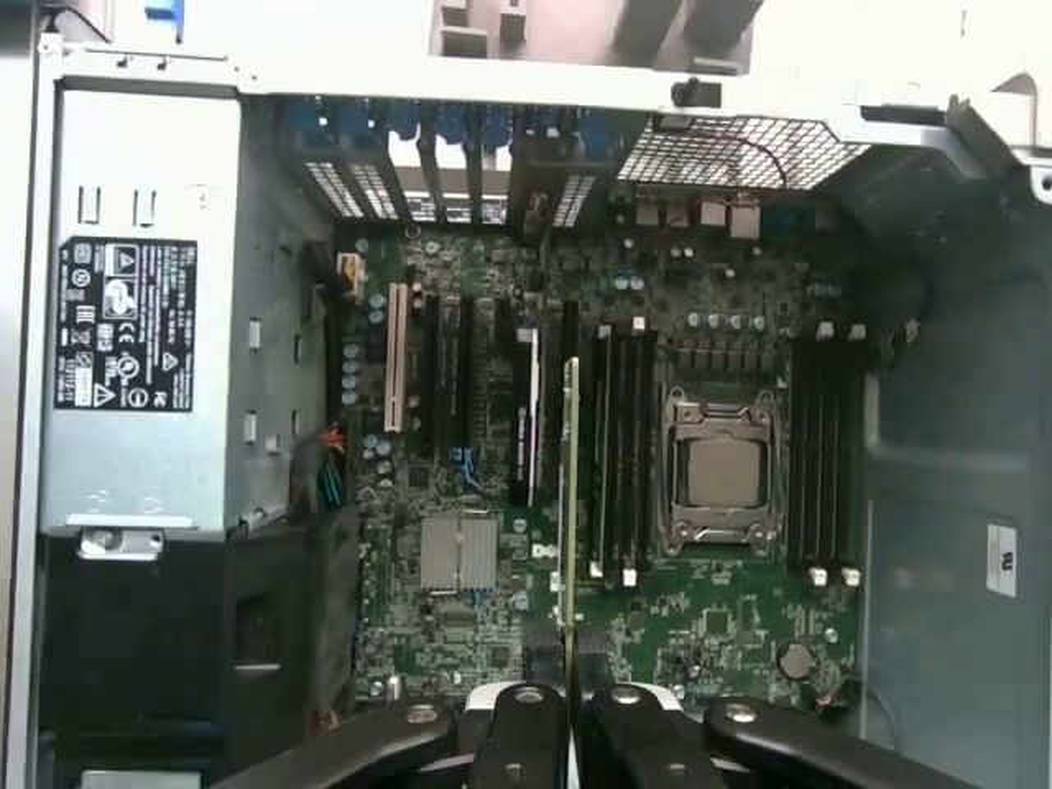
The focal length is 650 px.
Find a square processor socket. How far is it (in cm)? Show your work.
Location: (717, 447)
Endpoints: (721, 405), (721, 543)
Apparent size = 543 − 405 = 138 px
True size ≈ 8.4 cm
Depth = focal length × true size ÷ apparent size = 650 × 8.4 ÷ 138 = 39.6 cm
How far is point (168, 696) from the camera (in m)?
0.24
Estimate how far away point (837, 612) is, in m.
0.40
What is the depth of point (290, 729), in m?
0.27
